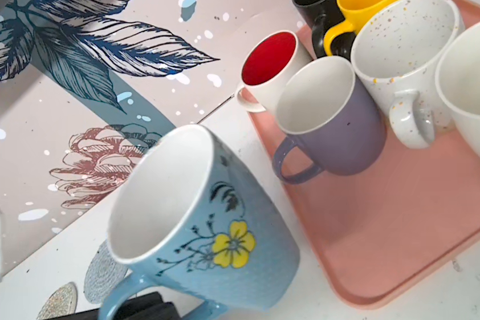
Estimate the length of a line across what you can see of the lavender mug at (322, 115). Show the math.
True size ≈ 10.7 cm
Edges: (313, 61), (333, 173)
Apparent size = √((333 - 313)² + (173 - 61)²) = 114 px
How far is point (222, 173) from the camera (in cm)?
19.6
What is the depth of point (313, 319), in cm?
34.3
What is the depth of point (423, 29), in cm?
35.4
